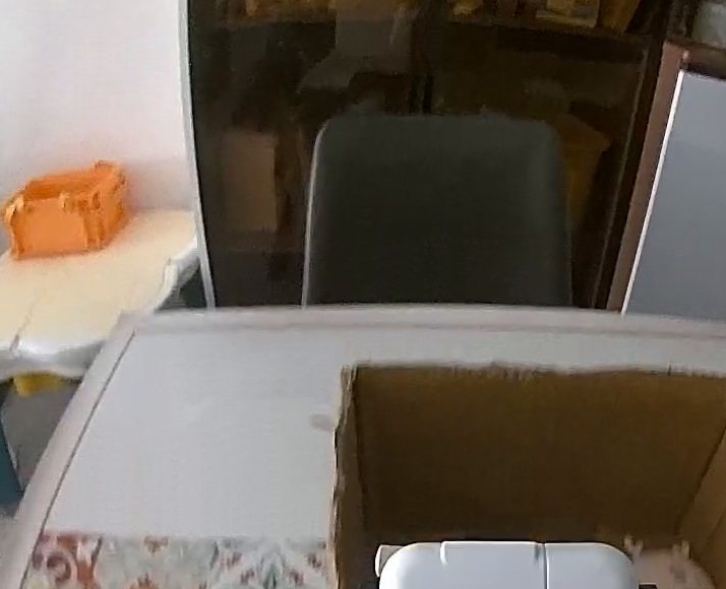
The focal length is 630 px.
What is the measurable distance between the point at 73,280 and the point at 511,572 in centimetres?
139.0

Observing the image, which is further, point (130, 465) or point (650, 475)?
point (130, 465)

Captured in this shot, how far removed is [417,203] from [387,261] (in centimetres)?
9.6

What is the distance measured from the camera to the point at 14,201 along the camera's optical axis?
4.498ft

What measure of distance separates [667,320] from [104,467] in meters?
0.59

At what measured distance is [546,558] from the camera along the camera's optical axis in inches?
3.68

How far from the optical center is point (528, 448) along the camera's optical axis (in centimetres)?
34.0

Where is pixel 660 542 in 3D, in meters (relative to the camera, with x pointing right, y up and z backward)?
(0.203, -0.168, -0.369)

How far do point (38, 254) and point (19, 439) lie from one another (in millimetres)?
466

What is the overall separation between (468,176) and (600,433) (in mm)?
634

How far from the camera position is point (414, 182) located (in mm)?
912

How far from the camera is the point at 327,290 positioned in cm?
94.1

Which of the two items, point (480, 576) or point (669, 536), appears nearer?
point (480, 576)

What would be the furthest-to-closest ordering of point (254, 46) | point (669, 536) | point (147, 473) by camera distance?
point (254, 46), point (147, 473), point (669, 536)

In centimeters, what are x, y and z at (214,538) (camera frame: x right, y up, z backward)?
(-11.3, -16.7, -41.6)

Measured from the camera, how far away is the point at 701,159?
974mm

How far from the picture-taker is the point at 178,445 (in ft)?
1.64

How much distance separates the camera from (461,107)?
4.003ft

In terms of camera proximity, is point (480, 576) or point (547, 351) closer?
point (480, 576)

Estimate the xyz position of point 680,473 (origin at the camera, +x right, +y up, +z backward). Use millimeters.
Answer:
(199, -109, -344)

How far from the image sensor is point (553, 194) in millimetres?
915

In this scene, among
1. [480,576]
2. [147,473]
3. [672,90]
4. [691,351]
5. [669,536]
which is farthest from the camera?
[672,90]

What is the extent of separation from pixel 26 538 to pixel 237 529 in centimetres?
18.2
